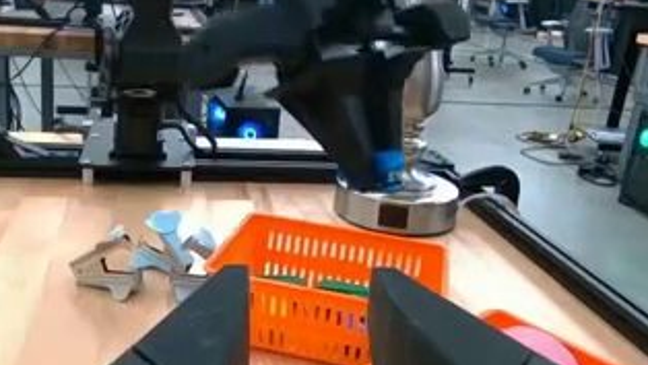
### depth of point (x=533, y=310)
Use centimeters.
54 centimeters.

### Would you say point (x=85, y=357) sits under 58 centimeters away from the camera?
Yes.

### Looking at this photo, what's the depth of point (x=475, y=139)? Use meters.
3.94 meters.

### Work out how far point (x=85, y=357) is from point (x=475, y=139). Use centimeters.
369 centimeters.

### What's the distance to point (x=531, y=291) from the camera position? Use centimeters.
57 centimeters.

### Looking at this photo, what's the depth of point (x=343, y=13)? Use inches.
14 inches.

